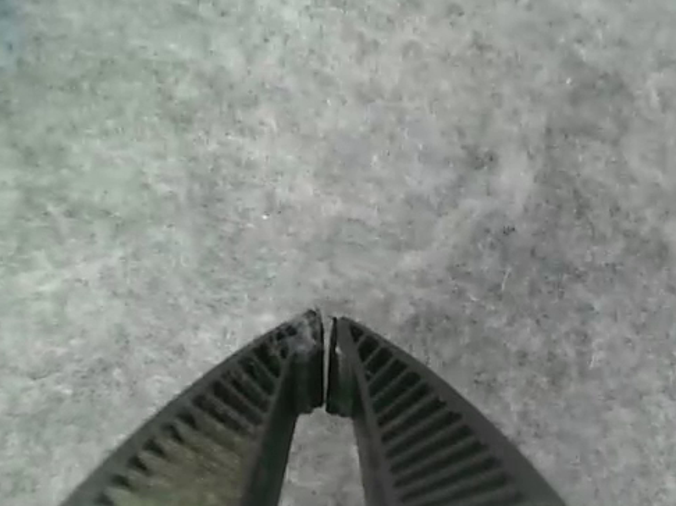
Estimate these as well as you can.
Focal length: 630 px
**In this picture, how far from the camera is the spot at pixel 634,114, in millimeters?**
roughly 166 millimeters

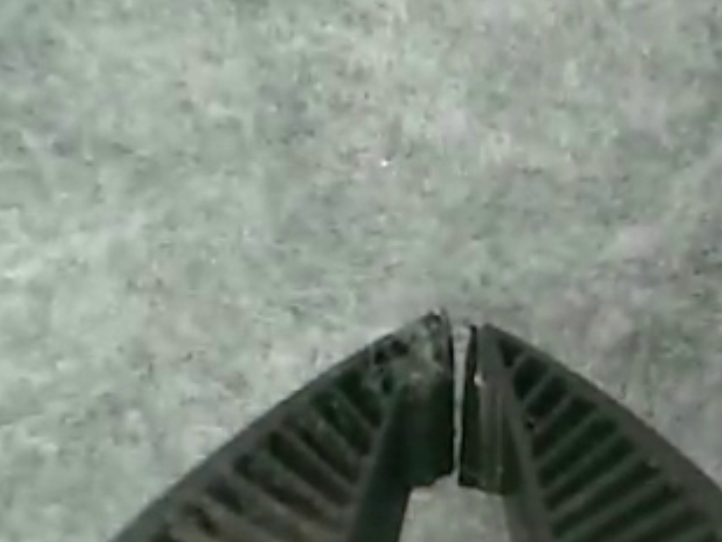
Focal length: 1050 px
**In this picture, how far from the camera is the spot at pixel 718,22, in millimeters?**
roughly 152 millimeters

